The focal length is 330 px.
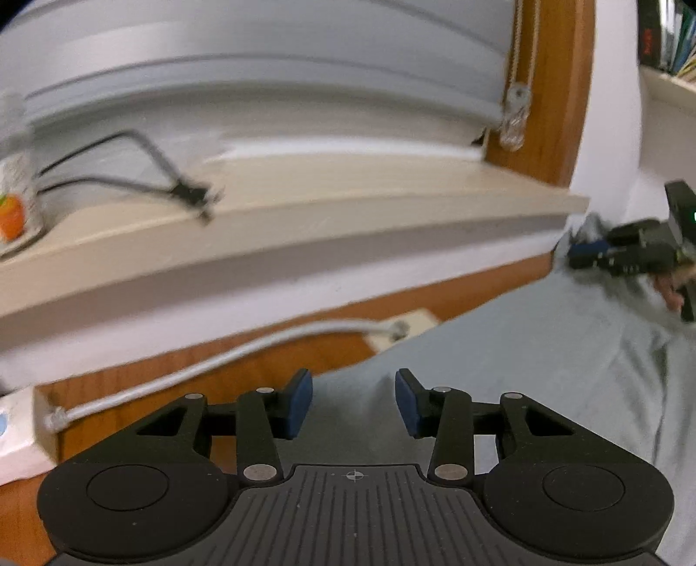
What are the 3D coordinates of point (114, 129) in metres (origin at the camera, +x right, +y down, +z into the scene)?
(-0.183, -0.129, 0.172)

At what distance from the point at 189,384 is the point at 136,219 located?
0.11 meters

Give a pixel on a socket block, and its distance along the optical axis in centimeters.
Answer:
(405, 327), 26.8 centimeters

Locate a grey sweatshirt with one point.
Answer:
[522,370]

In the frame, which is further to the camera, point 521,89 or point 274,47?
point 521,89

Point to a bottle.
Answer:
(13,205)

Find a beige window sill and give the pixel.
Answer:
(305,209)

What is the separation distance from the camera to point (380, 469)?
0.06m

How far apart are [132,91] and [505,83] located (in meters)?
0.41

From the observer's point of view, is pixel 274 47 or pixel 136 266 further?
pixel 274 47

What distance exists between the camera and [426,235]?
11.65 inches

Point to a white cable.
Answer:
(220, 360)

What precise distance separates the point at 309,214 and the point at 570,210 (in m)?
0.37

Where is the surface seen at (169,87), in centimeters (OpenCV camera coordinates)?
(-13.4, -15.2, 17.0)

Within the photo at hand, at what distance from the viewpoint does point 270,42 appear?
7.55 inches

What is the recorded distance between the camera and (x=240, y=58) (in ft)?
0.62

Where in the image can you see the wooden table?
[176, 392]

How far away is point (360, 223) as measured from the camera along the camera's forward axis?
20.0cm

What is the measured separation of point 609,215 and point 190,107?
2.676 feet

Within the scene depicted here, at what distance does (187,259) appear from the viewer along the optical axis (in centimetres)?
15.2

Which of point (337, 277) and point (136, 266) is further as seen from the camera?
point (337, 277)

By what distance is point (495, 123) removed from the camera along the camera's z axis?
0.35 meters

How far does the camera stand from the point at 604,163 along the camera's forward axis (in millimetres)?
456
